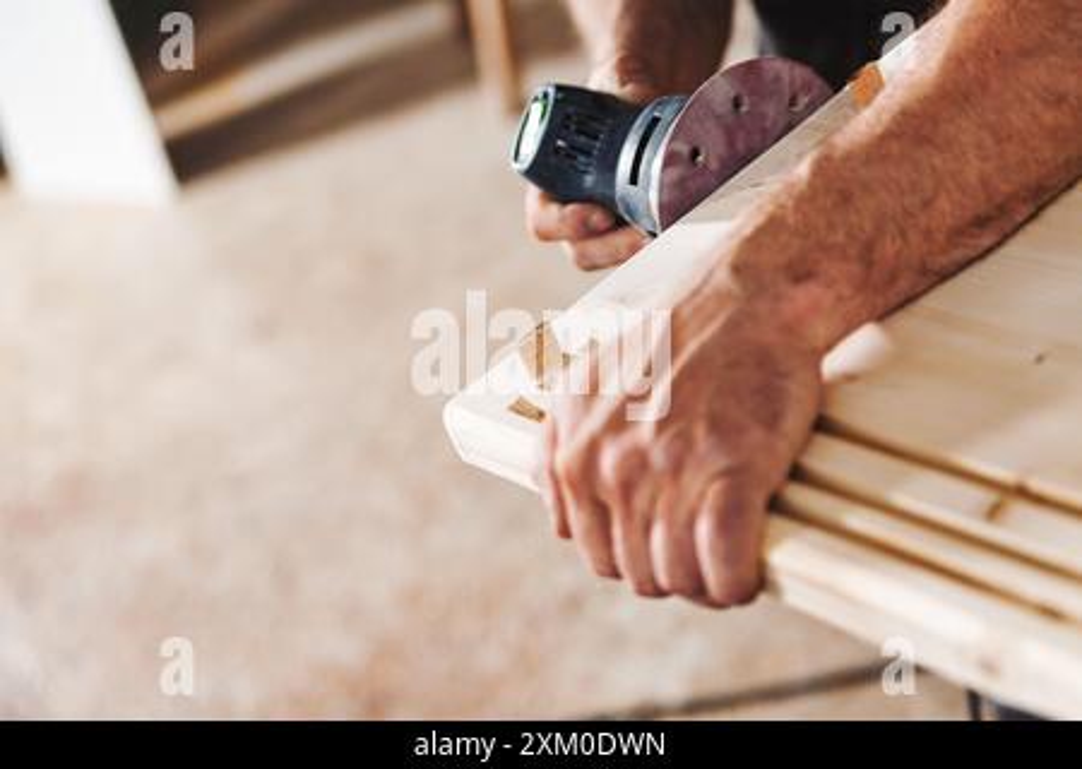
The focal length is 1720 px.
Prompt: If I'm looking through this camera, how far away is the orbital sander @ (660, 140)? I need it in cm. No need to be exact.
Response: 89

